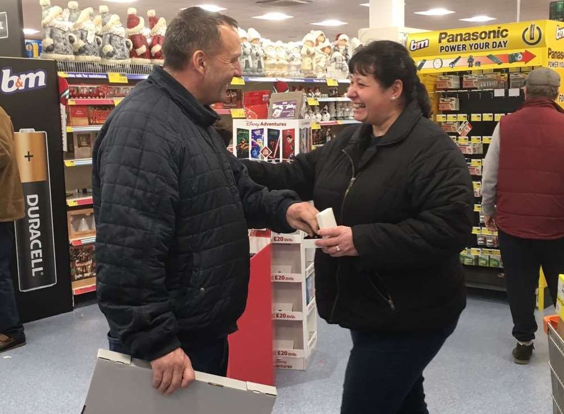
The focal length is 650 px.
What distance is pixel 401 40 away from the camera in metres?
6.66

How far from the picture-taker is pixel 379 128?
2271 millimetres

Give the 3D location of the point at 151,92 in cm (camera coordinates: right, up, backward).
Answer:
(-36, 32, -182)

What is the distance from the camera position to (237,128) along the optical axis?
3816 millimetres

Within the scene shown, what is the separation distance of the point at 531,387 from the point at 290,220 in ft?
7.76

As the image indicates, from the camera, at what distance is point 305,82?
7.59 m

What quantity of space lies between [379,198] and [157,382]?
89 cm

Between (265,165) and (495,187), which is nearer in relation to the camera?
(265,165)

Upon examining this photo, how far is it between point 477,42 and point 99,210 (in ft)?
14.6

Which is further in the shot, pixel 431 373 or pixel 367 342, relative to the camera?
pixel 431 373

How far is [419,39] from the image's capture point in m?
5.77

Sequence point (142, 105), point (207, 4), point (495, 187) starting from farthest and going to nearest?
point (207, 4), point (495, 187), point (142, 105)

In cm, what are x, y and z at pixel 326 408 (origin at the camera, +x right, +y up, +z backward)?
(24, -110, -354)

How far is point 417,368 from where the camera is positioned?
84.2 inches

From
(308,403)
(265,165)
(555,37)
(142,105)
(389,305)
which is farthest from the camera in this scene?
(555,37)

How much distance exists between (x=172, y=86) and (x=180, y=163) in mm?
244

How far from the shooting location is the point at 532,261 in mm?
4121

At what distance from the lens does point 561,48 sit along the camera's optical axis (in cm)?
529

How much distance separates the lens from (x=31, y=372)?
4121 millimetres

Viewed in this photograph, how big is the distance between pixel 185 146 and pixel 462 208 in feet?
2.92

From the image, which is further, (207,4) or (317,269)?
(207,4)

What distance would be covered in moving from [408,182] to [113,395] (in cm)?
108

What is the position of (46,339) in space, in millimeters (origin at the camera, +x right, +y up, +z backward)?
(-1709, -962, -4703)
